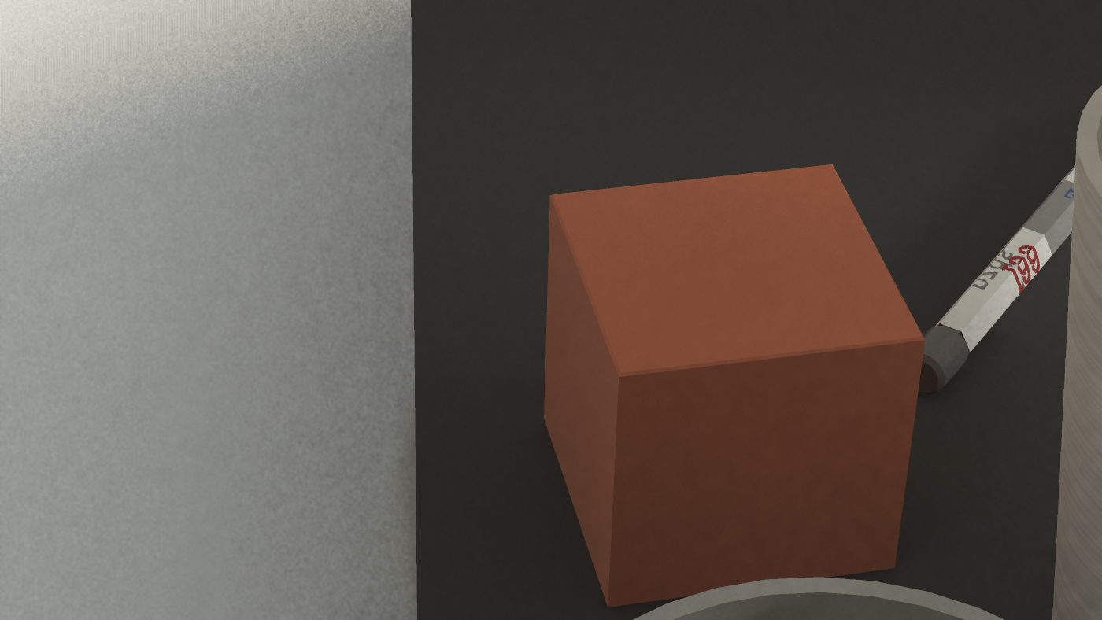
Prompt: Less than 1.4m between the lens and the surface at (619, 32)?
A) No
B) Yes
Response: B)

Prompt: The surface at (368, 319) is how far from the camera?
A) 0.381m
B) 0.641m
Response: A)

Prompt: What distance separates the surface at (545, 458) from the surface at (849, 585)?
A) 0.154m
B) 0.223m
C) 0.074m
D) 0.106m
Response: A)

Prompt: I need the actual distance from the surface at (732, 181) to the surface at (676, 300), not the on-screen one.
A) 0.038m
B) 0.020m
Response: A)

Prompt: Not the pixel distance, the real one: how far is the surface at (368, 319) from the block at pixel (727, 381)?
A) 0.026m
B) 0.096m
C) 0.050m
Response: B)

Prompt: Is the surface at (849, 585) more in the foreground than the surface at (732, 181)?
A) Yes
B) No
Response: A)

